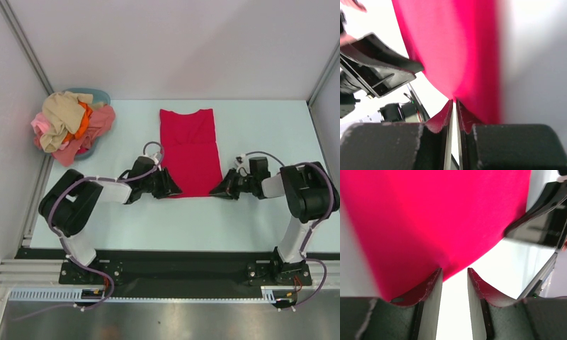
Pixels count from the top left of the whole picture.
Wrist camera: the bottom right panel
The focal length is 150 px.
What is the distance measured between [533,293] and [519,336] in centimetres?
50.5

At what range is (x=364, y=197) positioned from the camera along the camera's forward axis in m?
0.09

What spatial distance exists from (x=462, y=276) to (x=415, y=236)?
0.09 meters

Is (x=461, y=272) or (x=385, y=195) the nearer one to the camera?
(x=385, y=195)

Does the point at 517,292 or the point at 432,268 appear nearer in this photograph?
the point at 432,268

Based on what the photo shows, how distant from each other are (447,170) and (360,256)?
9.1 centimetres

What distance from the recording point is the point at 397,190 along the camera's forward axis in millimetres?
97

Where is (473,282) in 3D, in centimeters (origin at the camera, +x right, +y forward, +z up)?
(1.4, 10.5, -1.9)

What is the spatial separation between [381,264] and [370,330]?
0.268ft

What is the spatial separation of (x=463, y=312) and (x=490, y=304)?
0.16 meters

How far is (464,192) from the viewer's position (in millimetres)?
141

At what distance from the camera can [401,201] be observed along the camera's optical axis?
0.333ft

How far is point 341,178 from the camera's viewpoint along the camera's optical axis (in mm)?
78

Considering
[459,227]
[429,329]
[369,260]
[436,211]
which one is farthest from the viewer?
[459,227]

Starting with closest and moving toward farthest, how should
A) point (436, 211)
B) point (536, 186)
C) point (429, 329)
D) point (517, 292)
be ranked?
point (429, 329), point (436, 211), point (536, 186), point (517, 292)

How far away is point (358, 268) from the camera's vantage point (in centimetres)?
9.9

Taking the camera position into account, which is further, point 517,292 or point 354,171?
point 517,292

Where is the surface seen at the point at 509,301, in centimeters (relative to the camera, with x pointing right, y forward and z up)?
(2.6, 7.1, -2.2)

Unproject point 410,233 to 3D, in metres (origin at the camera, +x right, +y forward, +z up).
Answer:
(-0.033, 0.114, 0.016)

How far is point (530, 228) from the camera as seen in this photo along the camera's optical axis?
22.5 cm

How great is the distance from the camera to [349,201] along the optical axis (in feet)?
0.28

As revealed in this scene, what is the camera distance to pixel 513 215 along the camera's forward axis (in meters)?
0.23

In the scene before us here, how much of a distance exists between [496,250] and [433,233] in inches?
5.33
